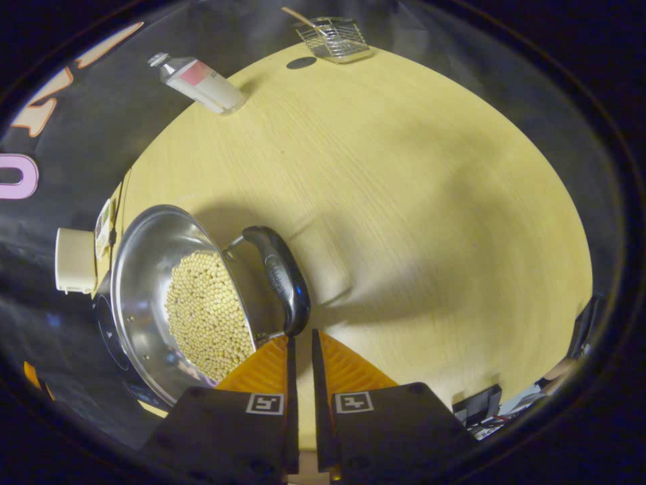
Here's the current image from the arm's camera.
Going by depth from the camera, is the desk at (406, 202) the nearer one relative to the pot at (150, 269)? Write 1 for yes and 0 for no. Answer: 1
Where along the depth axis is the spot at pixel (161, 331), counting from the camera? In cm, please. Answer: 22.8 cm
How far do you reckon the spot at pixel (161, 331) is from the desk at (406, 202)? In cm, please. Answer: 36.5 cm
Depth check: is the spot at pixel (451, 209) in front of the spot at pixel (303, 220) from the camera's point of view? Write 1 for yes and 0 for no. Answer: 1
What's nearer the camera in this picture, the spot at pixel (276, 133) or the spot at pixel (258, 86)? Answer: The spot at pixel (276, 133)
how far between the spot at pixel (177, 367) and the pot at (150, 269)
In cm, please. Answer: 16.9 cm
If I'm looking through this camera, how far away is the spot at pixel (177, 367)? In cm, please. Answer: 20.7 cm
